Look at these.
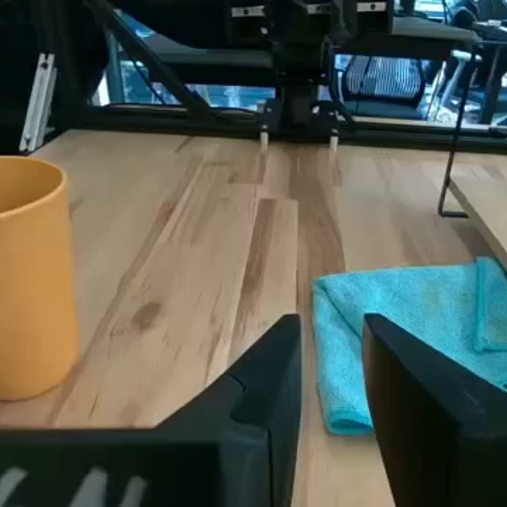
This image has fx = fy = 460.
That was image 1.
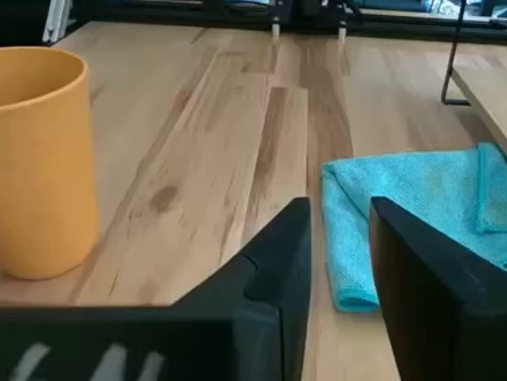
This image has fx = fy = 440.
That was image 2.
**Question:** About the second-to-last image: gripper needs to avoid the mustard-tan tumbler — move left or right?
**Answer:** Right

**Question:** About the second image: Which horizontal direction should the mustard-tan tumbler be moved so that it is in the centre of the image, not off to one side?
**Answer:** Right

